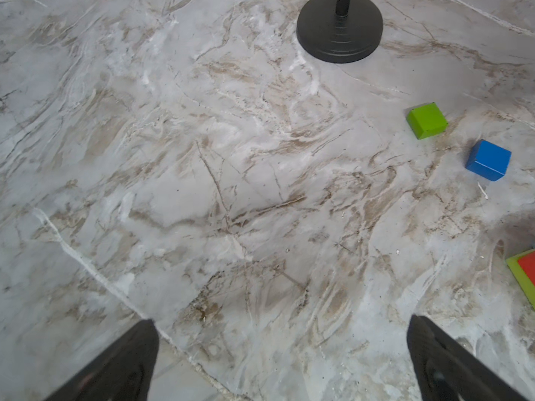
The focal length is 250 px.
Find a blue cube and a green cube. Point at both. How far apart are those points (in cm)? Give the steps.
Blue cube: pixel (488, 161), depth ~ 25.4 cm
Green cube: pixel (425, 118), depth ~ 27.6 cm
Difference in the image plane ~ 6.8 cm
Depth difference = 27.6 - 25.4 = 2.2 cm
Distance = sqrt(difference in the image plane**2 + depth difference**2) = sqrt(6.8**2 + 2.2**2) = 7.1 cm
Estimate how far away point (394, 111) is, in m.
0.30
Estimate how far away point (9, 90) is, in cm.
33.2
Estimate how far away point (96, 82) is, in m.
0.33
